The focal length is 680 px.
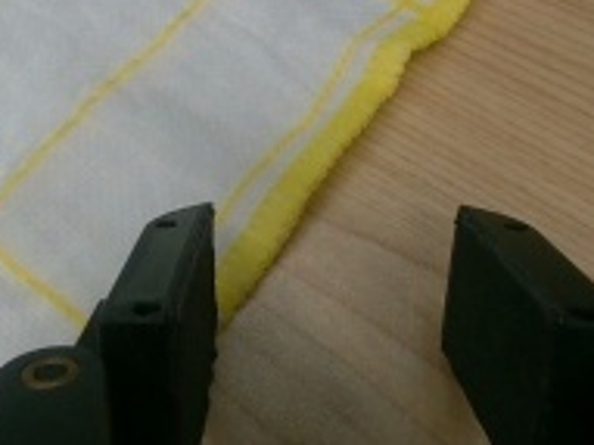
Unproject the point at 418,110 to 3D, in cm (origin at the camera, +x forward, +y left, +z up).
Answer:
(13.6, -2.4, 2.2)

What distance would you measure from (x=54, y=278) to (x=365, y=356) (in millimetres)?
54

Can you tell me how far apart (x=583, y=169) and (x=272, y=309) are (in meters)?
0.065

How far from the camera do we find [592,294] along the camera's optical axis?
0.074 meters

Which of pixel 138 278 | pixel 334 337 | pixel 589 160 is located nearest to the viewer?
pixel 138 278

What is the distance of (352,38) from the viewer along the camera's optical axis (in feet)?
0.474

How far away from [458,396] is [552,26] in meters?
0.087

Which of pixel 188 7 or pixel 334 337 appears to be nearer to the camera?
pixel 334 337

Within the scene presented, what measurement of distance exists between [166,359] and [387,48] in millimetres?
93

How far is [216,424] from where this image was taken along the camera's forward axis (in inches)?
4.07

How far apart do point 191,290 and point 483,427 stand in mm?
47

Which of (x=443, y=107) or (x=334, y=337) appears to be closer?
(x=334, y=337)

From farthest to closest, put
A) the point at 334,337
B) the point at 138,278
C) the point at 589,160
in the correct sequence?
1. the point at 589,160
2. the point at 334,337
3. the point at 138,278

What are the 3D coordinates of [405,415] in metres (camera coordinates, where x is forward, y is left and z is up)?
(0.105, -0.017, -0.030)

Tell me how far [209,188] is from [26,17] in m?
0.060

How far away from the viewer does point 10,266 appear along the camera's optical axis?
0.375 ft

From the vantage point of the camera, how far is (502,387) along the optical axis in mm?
80

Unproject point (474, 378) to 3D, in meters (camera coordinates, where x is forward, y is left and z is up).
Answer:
(0.094, -0.024, -0.022)

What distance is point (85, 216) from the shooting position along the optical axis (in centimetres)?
12.0

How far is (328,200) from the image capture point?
12.5 centimetres

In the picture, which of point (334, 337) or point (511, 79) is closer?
point (334, 337)

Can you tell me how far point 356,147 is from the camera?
131 mm

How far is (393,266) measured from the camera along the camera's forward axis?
11.8cm
